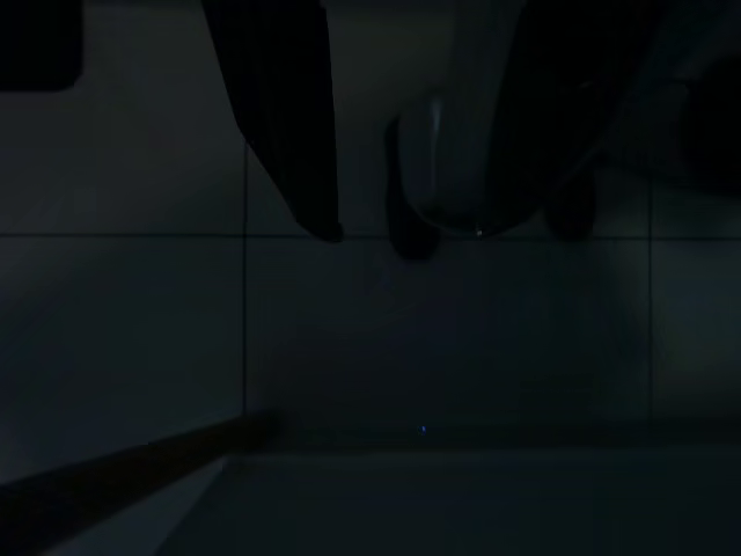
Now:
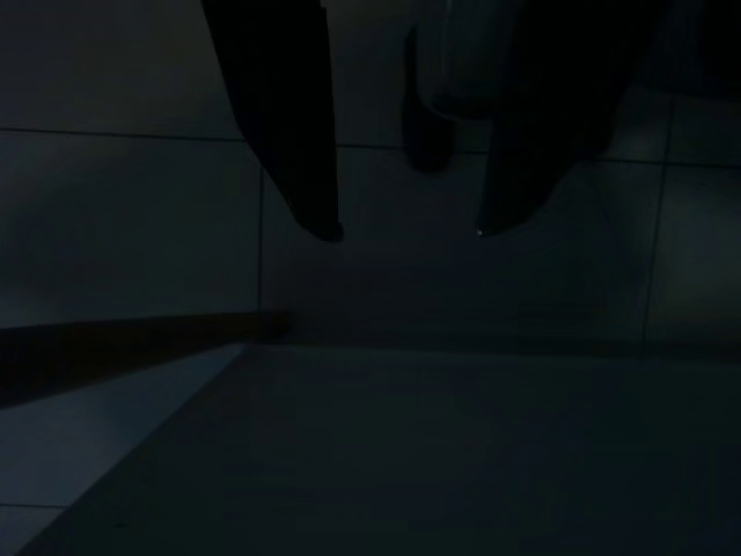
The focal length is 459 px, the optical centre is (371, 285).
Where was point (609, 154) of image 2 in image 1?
[594, 232]
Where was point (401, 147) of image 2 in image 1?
[386, 236]
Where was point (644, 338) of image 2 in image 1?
[651, 417]
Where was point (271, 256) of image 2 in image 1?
[256, 353]
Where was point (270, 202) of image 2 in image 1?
[254, 297]
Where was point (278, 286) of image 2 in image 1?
[265, 385]
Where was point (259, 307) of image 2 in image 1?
[245, 408]
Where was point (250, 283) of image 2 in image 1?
[235, 383]
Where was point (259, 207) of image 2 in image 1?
[243, 303]
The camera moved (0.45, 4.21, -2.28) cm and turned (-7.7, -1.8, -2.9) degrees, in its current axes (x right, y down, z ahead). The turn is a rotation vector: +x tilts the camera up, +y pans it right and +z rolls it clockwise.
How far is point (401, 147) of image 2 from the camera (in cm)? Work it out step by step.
Same point in image 1: (386, 236)
Lens distortion: small
Without the rotation = (386, 236) rotated by (7.7, 1.8, 2.9) degrees = (405, 173)
Disparity in y = 173 - 147 = 26 px
Pixels from centre = 173 - 285 = -112 px
Depth = (focal length · move down - pixels from centre · move ahead) / disparity = (459 · 4.21 - (-112) · (-2.28)) / 26 = (1932.39 - 255.36) / 26 = 1677.03 / 26 = 64.5 cm
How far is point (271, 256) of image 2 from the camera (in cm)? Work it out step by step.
Same point in image 1: (256, 353)
Lens distortion: small
Without the rotation = (256, 353) rotated by (7.7, 1.8, 2.9) degrees = (271, 285)
Disparity in y = 285 - 256 = 29 px
Pixels from centre = 285 - 285 = 0 px
Depth = (focal length · move down - pixels from centre · move ahead) / disparity = (459 · 4.21 - 0 · (-2.28)) / 29 = (1932.39 - 0) / 29 = 1932.39 / 29 = 66.6 cm
